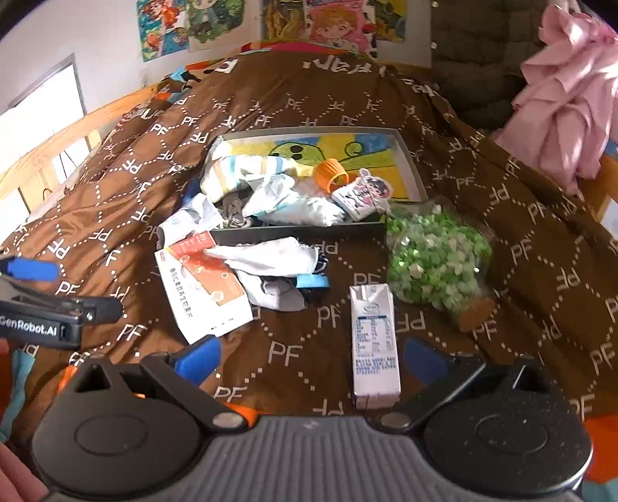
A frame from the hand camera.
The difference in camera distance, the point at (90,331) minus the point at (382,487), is 23.7 cm.
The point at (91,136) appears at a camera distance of 56.4 cm.
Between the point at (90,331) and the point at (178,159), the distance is 34.7 cm.
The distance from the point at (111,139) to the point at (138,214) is 38.1 cm.
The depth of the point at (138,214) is 40.5 cm.
